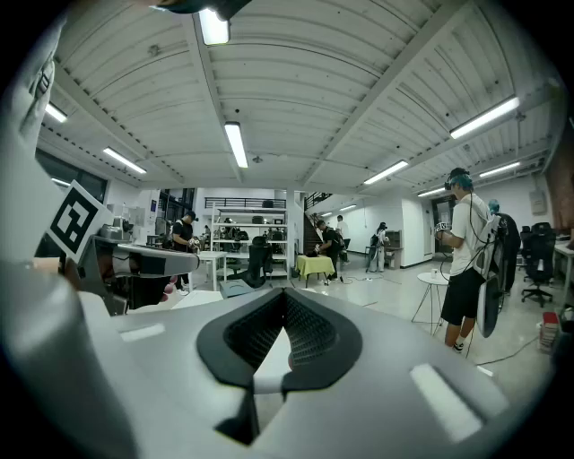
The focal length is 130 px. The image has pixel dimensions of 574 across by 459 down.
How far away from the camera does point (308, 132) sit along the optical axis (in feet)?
6.707

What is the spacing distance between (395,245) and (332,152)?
3913 millimetres

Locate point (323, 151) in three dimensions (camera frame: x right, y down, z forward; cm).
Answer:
(76.9, -153.4, 255.5)

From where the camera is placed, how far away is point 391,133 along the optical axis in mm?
1728

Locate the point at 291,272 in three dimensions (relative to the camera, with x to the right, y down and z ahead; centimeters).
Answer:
(15.8, 132.9, 361.4)

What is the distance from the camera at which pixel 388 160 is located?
2540 millimetres

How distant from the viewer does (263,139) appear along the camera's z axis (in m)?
2.237

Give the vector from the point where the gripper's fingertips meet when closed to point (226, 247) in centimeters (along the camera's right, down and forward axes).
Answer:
(-210.2, 75.9, 441.6)

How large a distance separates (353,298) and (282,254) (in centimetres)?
239.1

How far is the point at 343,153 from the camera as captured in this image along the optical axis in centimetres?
257.1

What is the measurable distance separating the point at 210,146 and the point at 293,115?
1.742 metres

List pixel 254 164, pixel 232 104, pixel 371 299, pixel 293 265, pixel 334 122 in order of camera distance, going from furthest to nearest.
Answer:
pixel 293 265 → pixel 254 164 → pixel 371 299 → pixel 334 122 → pixel 232 104

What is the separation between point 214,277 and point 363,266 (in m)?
4.593

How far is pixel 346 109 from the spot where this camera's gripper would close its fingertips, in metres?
2.342

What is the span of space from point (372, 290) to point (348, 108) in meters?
3.342

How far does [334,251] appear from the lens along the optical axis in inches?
125.48

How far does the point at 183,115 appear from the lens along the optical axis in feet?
4.558

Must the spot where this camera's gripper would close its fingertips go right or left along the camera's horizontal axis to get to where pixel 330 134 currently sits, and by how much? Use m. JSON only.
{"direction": "right", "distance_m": 0.784}

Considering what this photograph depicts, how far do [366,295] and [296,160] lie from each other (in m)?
3.252

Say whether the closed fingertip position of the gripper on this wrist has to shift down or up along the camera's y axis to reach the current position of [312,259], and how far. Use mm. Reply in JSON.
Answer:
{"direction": "down", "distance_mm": 693}

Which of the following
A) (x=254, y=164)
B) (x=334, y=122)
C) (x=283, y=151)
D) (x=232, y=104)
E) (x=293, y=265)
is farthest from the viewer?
(x=293, y=265)

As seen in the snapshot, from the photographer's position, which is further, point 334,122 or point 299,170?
point 299,170

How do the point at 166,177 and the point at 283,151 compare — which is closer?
the point at 283,151

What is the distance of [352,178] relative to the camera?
12.360 feet

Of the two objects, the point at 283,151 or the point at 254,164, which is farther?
the point at 254,164

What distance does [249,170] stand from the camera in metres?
3.444

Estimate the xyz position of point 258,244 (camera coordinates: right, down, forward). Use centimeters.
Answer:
(-43.1, 30.4, 208.9)
